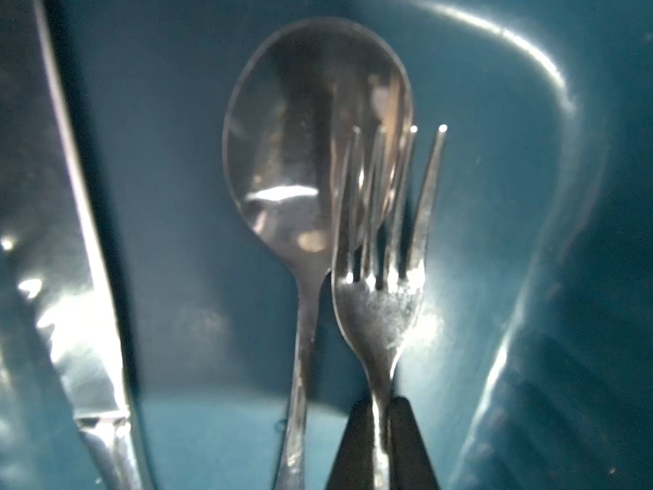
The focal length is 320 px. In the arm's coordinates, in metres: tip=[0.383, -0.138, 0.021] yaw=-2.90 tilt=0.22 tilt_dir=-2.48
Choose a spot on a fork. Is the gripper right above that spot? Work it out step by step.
Fork: pixel (379, 302)
Spot straight below the gripper: (366, 402)
Offset right in the picture ≈ 0.002 m
Offset up in the picture ≈ 0.039 m
Picture right, in the arm's axes = (cos(yaw), sin(yaw)) = (cos(-2.90), sin(-2.90)) = (-0.971, -0.239)
Picture up, in the arm's axes = (-sin(yaw), cos(yaw)) = (0.239, -0.971)
Move = offset right × picture right + offset up × picture up = 0.002 × (-0.971, -0.239) + 0.039 × (0.239, -0.971) = (0.007, -0.038) m
New position = tip + move = (0.383, -0.138) + (0.007, -0.038) = (0.390, -0.176) m
Distance to move = √(0.007² + (-0.038)²) = 0.039 m
Lined up (within 0.02 m)? 0.039 ≥ 0.02, so no
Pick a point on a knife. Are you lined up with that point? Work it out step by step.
Knife: pixel (76, 302)
Spot straight below the gripper: (366, 402)
Offset right in the picture ≈ -0.064 m
Offset up in the picture ≈ 0.044 m
Picture right, in the arm's axes = (cos(yaw), sin(yaw)) = (cos(-2.90), sin(-2.90)) = (-0.971, -0.239)
Picture up, in the arm's axes = (-sin(yaw), cos(yaw)) = (0.239, -0.971)
Move = offset right × picture right + offset up × picture up = -0.064 × (-0.971, -0.239) + 0.044 × (0.239, -0.971) = (0.073, -0.027) m
New position = tip + move = (0.383, -0.138) + (0.073, -0.027) = (0.456, -0.165) m
Distance to move = √(0.073² + (-0.027)²) = 0.078 m
Lined up (within 0.02 m)? 0.078 ≥ 0.02, so no
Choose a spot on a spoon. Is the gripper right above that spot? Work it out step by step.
Spoon: pixel (308, 129)
Spot straight below the gripper: (366, 402)
Offset right in the picture ≈ -0.012 m
Offset up in the picture ≈ 0.077 m
Picture right, in the arm's axes = (cos(yaw), sin(yaw)) = (cos(-2.90), sin(-2.90)) = (-0.971, -0.239)
Picture up, in the arm's axes = (-sin(yaw), cos(yaw)) = (0.239, -0.971)
Move = offset right × picture right + offset up × picture up = -0.012 × (-0.971, -0.239) + 0.077 × (0.239, -0.971) = (0.030, -0.072) m
New position = tip + move = (0.383, -0.138) + (0.030, -0.072) = (0.413, -0.210) m
Distance to move = √(0.030² + (-0.072)²) = 0.078 m
Lined up (within 0.02 m)? 0.078 ≥ 0.02, so no
